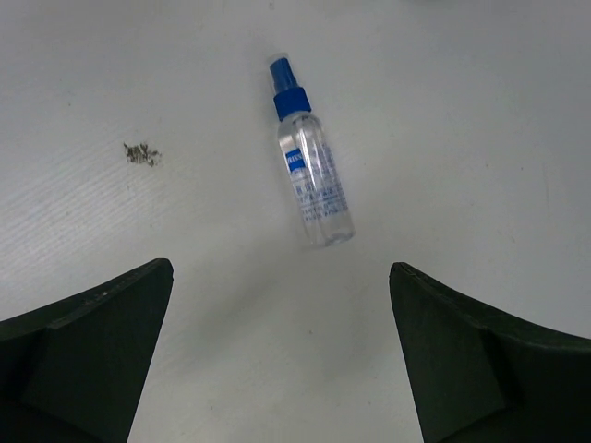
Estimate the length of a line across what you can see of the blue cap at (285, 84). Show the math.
Real size: about 3.7 cm
Endpoints: (277, 59), (294, 112)
Size in the image = sqrt((294 - 277)^2 + (112 - 59)^2) = 56 px
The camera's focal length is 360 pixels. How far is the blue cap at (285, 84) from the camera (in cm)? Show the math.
Distance = focal length * real size / size in the image = 360 * 3.7 / 56 = 23.8 cm
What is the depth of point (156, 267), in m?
0.135
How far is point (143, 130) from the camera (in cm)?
23.5
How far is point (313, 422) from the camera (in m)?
0.265
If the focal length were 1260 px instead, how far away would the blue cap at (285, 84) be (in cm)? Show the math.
Distance = focal length * real size / size in the image = 1260 * 3.7 / 56 = 83.2 cm
